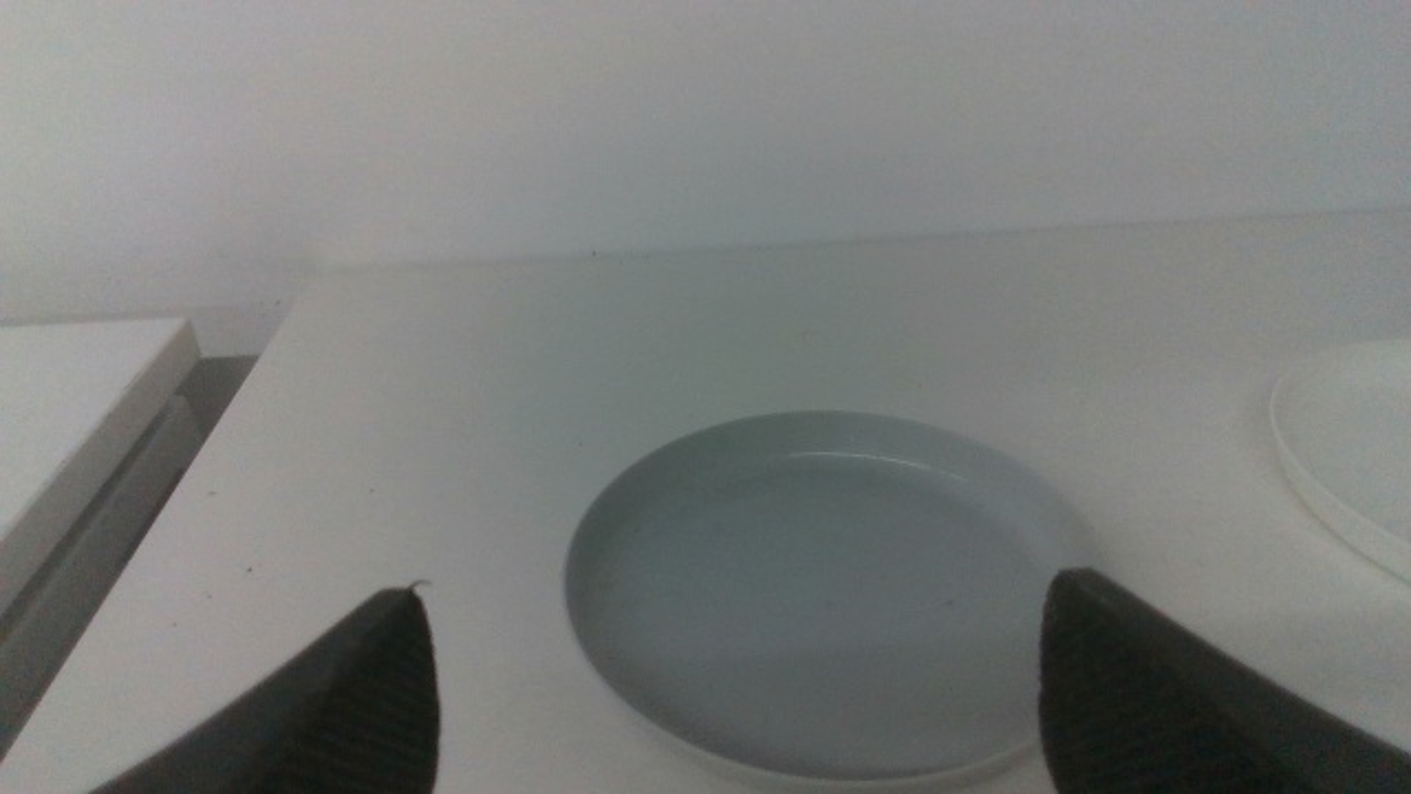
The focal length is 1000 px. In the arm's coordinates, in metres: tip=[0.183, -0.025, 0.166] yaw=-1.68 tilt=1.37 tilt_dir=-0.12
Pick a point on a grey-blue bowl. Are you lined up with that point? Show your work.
Grey-blue bowl: at (827, 585)
Going straight down, the gripper lands: below the picture
Offset right in the picture ≈ 0.042 m
Offset up in the picture ≈ 0.184 m
Picture right, in the arm's axes = (cos(yaw), sin(yaw)) = (cos(-1.68), sin(-1.68)) = (-0.109, -0.994)
Picture up, in the arm's axes = (-sin(yaw), cos(yaw)) = (0.994, -0.109)
Move = offset right × picture right + offset up × picture up = 0.042 × (-0.109, -0.994) + 0.184 × (0.994, -0.109) = (0.178, -0.062) m
Target = tip + move = (0.183, -0.025) + (0.178, -0.062) = (0.361, -0.087) m
Length of the move = √(0.178² + (-0.062)²) = 0.188 m
Lined up (within 0.02 m)? 0.188 ≥ 0.02, so no
